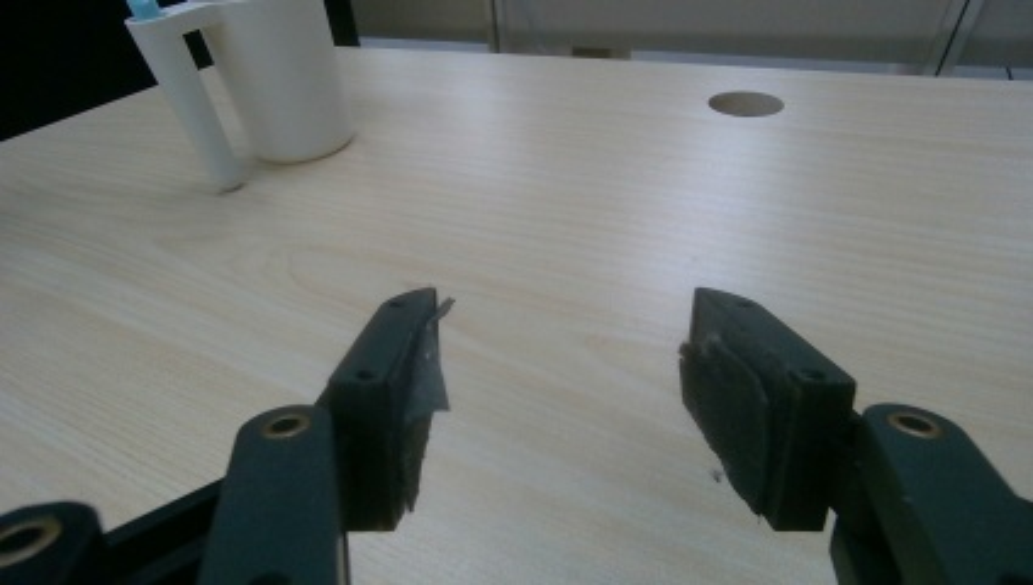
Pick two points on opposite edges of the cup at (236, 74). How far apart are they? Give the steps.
True size ≈ 9.9 cm
Edges: (168, 100), (333, 39)
Size in the image = √((333 - 168)² + (100 - 39)²) = 176 px
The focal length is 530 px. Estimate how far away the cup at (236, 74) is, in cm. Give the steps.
Depth = focal length × true size / size in the image = 530 × 9.9 / 176 = 29.8 cm
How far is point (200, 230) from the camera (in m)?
0.294
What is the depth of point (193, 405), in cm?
19.5
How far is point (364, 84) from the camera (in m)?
0.473
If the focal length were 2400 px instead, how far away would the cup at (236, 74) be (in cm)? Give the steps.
Depth = focal length × true size / size in the image = 2400 × 9.9 / 176 = 135.0 cm
